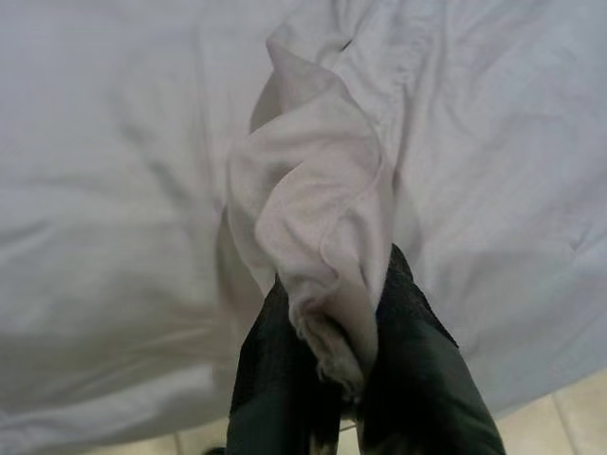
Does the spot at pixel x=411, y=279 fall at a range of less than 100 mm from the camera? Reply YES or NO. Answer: YES.
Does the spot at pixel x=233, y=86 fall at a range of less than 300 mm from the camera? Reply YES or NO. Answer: YES.
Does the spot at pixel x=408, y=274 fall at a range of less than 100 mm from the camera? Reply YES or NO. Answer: YES.
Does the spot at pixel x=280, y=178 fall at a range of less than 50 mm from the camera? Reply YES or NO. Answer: NO.
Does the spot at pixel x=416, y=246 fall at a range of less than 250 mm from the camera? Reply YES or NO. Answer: YES.
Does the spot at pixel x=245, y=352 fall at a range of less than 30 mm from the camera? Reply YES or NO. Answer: NO.
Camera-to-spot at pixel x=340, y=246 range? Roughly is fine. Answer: About 61 mm.
